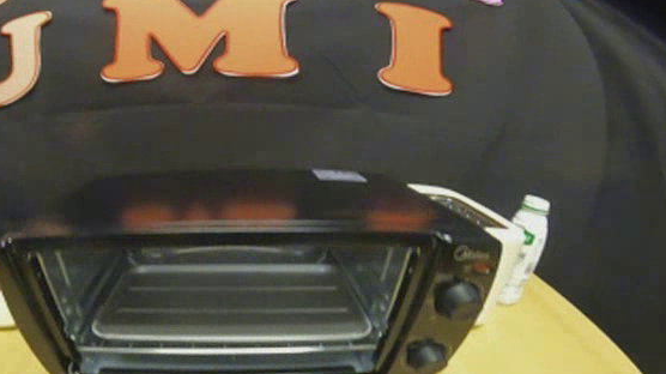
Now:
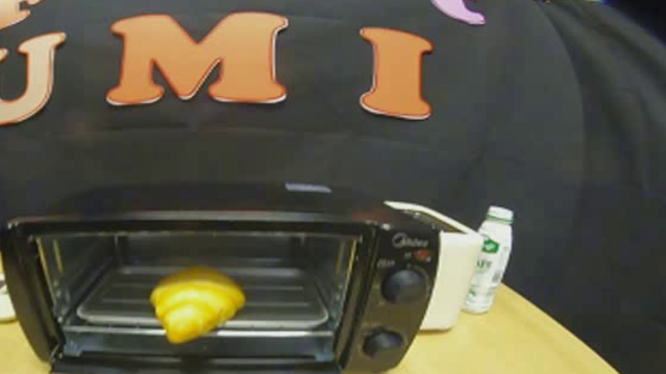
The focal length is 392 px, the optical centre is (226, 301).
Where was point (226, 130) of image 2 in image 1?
[235, 106]
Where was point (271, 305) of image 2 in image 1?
[303, 311]
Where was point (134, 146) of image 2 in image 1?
[136, 126]
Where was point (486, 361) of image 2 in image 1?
[516, 359]
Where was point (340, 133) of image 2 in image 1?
[358, 109]
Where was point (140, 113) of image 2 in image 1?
[139, 90]
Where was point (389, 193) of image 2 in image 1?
[413, 174]
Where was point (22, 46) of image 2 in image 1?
[4, 27]
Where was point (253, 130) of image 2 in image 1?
[264, 105]
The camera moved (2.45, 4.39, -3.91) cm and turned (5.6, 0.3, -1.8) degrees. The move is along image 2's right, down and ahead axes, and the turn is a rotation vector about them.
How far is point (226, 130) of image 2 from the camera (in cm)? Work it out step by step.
Match in image 1: (235, 106)
Lens distortion: too large to triangulate
Estimated depth ≈ 70.1 cm
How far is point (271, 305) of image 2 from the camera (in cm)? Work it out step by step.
Match in image 1: (303, 311)
Lens distortion: small
With the camera's turn undone = (303, 311) rotated by (-5.6, -0.3, 1.8) degrees = (300, 352)
Disparity in y = 352 − 305 = 47 px
Pixels from centre = 352 − 301 = 51 px
Depth = (focal length × move down − pixels from centre × move ahead) / disparity = (392 × 4.39 − 51 × (-3.91)) / 47 = (1720.88 − (-199.41)) / 47 = 1920.29 / 47 = 40.9 cm
